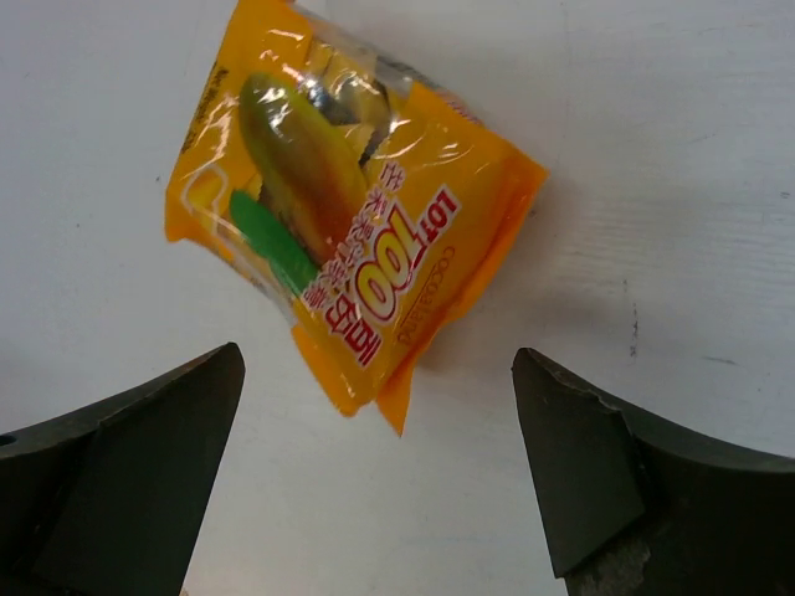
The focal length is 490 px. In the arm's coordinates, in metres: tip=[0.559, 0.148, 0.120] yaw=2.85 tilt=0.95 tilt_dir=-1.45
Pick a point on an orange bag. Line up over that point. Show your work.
Orange bag: at (349, 210)
Where the gripper would land: (486, 332)
Gap right in the image ≈ -0.034 m
Gap up in the image ≈ 0.053 m
Image right, in the arm's axes = (cos(yaw), sin(yaw)) = (cos(2.85), sin(2.85)) = (-0.958, 0.287)
Image up, in the arm's axes = (-sin(yaw), cos(yaw)) = (-0.287, -0.958)
Move = gap right * image right + gap up * image up = -0.034 * (-0.958, 0.287) + 0.053 * (-0.287, -0.958) = (0.017, -0.061) m
Goal = tip + move = (0.559, 0.148) + (0.017, -0.061) = (0.576, 0.087) m
Distance to move = sqrt(0.017^2 + (-0.061)^2) = 0.063 m
Lined up before moving (within 0.02 m)? 0.063 >= 0.02, so no
